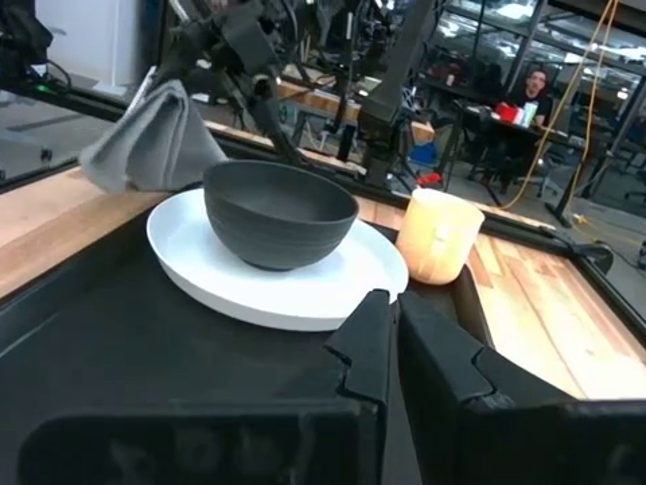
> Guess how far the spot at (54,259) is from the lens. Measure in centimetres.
37.4 cm
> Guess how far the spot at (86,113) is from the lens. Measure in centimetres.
75.9 cm
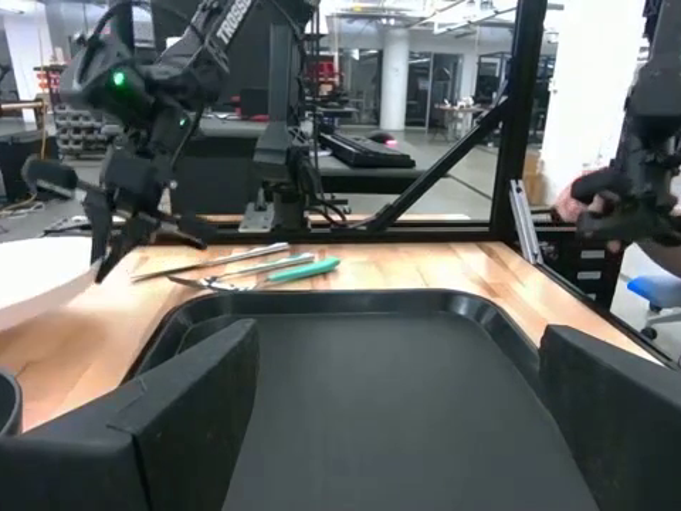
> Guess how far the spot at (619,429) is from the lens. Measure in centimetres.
7.6 cm
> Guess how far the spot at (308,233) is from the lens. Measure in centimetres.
77.9 cm
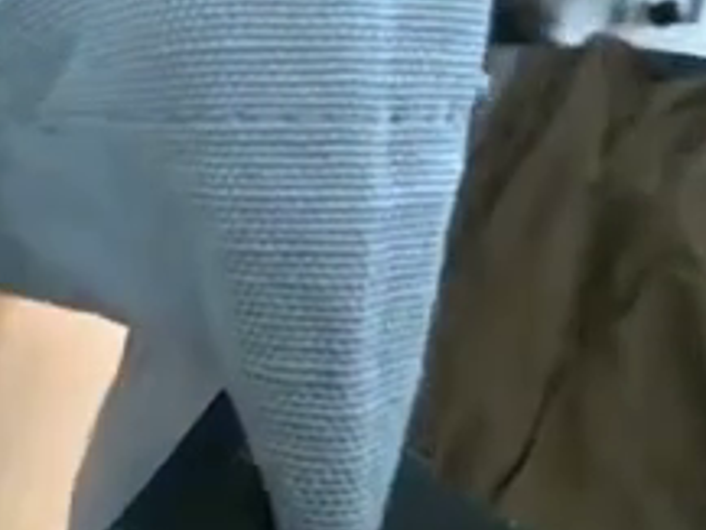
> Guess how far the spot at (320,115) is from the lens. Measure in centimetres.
7.6 cm
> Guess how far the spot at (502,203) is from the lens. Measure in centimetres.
69.8 cm
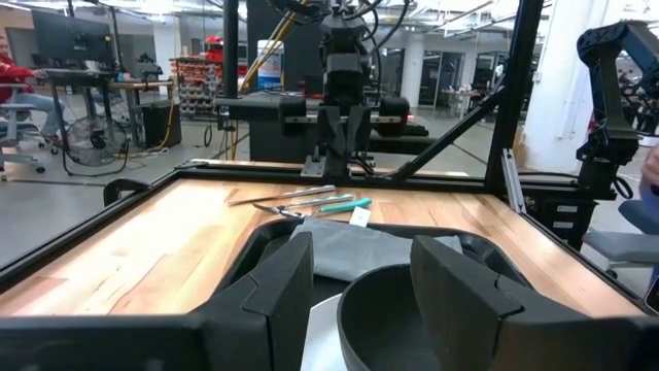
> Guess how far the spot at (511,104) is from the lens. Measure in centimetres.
70.7 cm
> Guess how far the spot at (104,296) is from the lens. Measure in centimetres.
37.9 cm
